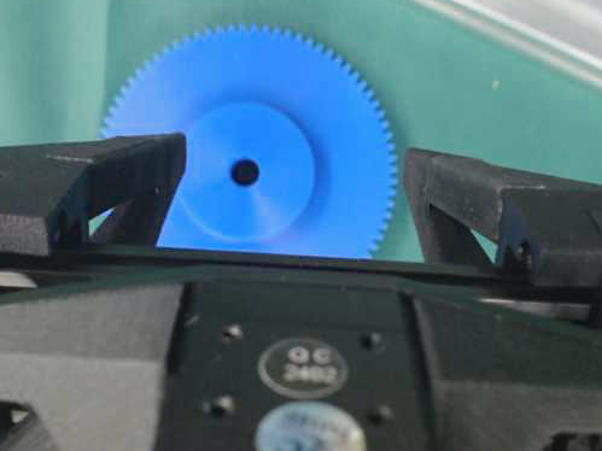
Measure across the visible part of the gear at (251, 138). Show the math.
Physical size ~ 10.8 cm
Edge pixels: (101, 130), (394, 146)
Apparent size = sqrt((394 - 101)**2 + (146 - 130)**2) = 293 px
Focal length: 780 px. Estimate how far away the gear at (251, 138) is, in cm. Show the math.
Distance from the camera = focal length * physical size / apparent size = 780 * 10.8 / 293 = 28.8 cm
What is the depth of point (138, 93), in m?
0.289
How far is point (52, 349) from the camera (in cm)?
8.8
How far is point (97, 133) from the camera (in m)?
0.298
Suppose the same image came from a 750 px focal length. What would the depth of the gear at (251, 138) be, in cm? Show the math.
Distance from the camera = focal length * physical size / apparent size = 750 * 10.8 / 293 = 27.6 cm
